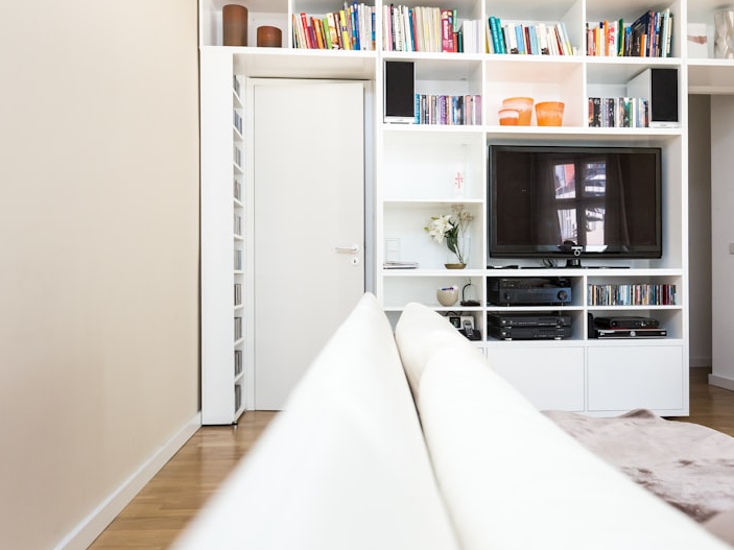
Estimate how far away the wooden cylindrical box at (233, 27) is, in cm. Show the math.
Opposite edges: (235, 4), (235, 46)
Actual size ≈ 26.2 cm
Size in the image = 46 - 4 = 42 px
Focal length ≈ 680 px
Distance = focal length * actual size / size in the image = 680 * 26.2 / 42 = 424.2 cm
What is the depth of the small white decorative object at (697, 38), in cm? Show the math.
Opposite edges: (698, 23), (698, 58)
Actual size ≈ 23.1 cm
Size in the image = 58 - 23 = 35 px
Distance = focal length * actual size / size in the image = 680 * 23.1 / 35 = 448.8 cm
